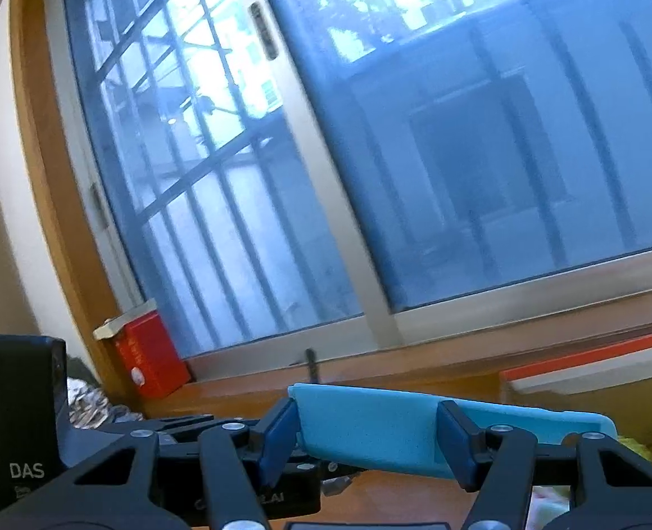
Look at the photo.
Which is nearer in depth, the red box near 153,362 or the flat light-blue case near 392,435? The flat light-blue case
From this vantage point, how far off is the spot at pixel 191,169 in mm? 846 mm
How far off is the spot at pixel 303,31 from the flat light-blue case near 392,435 in mm? 622 mm
What's the 3D distance the red box near 153,362 to the spot at pixel 191,169 in mm? 439 mm
what is distance of the spot at pixel 22,248 to the camera
Use mm. 1120 mm
Looking at this photo, what's the depth of the spot at pixel 303,31 in mm? 581 mm
Which is nearest the camera out of the spot at pixel 439,189 and the spot at pixel 13,229? The spot at pixel 439,189
Find the depth of the spot at pixel 179,31. Use mm. 774 mm
